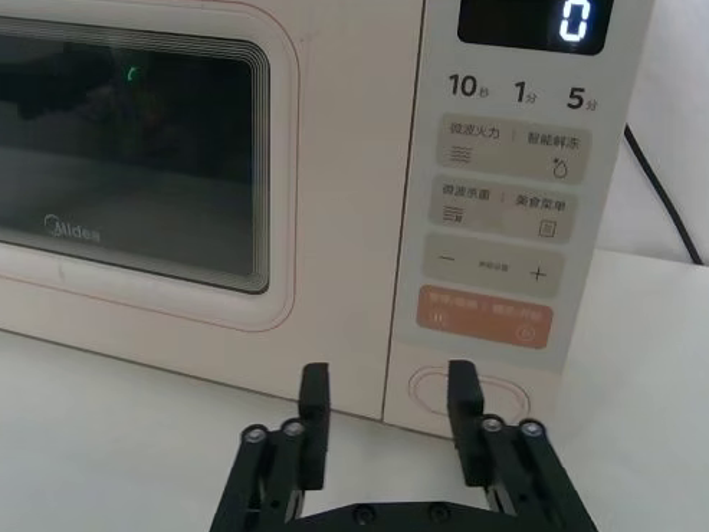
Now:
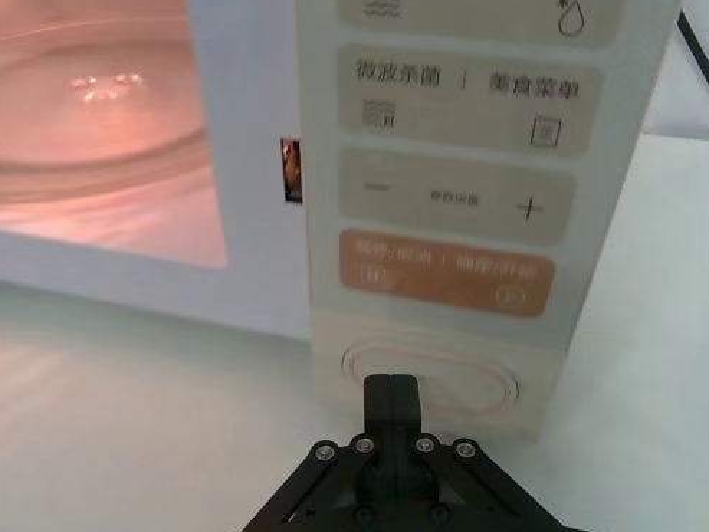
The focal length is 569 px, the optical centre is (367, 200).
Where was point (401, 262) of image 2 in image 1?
[457, 308]
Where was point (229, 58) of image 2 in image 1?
[367, 178]
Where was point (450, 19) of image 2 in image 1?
[497, 165]
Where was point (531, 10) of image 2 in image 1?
[539, 164]
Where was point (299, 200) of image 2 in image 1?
[393, 267]
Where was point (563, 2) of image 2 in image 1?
[555, 160]
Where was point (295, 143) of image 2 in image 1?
[396, 230]
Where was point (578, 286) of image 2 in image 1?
[567, 326]
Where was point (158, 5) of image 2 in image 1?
hidden
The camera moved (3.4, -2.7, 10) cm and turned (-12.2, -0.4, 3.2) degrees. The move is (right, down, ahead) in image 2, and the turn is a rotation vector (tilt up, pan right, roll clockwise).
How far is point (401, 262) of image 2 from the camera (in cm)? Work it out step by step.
In image 1: (457, 308)
Lens distortion: small
Without the rotation = (457, 308) rotated by (12.2, 0.4, -3.2) degrees = (462, 180)
Shift in y = 180 - 262 = -82 px
Pixels from centre = 180 - 200 = -20 px
Depth = (focal length × move down - pixels from centre × move ahead) / shift = (569 × (-2.7) - (-20) × 10) / (-82) = (-1536.3 - (-200)) / (-82) = -1336.3 / (-82) = 16.3 cm
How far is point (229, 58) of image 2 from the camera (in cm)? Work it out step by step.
In image 1: (367, 178)
Lens distortion: small
Without the rotation = (367, 178) rotated by (12.2, 0.4, -3.2) degrees = (366, 54)
Shift in x = 366 - 229 = 137 px
Pixels from centre = 366 - 367 = -1 px
Depth = (focal length × move right - pixels from centre × move ahead) / shift = (569 × 3.4 - (-1) × 10) / 137 = (1934.6 - (-10)) / 137 = 1944.6 / 137 = 14.2 cm
